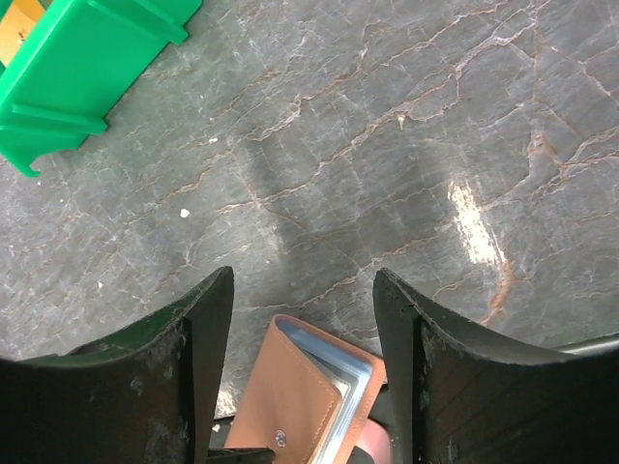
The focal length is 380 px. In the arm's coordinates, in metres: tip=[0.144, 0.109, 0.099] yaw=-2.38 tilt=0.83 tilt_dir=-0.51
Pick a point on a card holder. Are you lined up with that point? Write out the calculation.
Card holder: at (295, 406)
Going straight down, the gripper lands at: (348, 246)
Gap right in the picture ~ -0.020 m
Gap up in the picture ~ -0.085 m
Picture right, in the arm's axes = (cos(yaw), sin(yaw)) = (cos(-2.38), sin(-2.38)) = (-0.724, -0.690)
Picture up, in the arm's axes = (-sin(yaw), cos(yaw)) = (0.690, -0.724)
Move = gap right * picture right + gap up * picture up = -0.020 * (-0.724, -0.690) + (-0.085) * (0.690, -0.724) = (-0.044, 0.075) m
New position = tip + move = (0.144, 0.109) + (-0.044, 0.075) = (0.100, 0.184) m
Distance to move = sqrt((-0.044)**2 + 0.075**2) = 0.087 m
Lined up (within 0.02 m)? 0.087 >= 0.02, so no
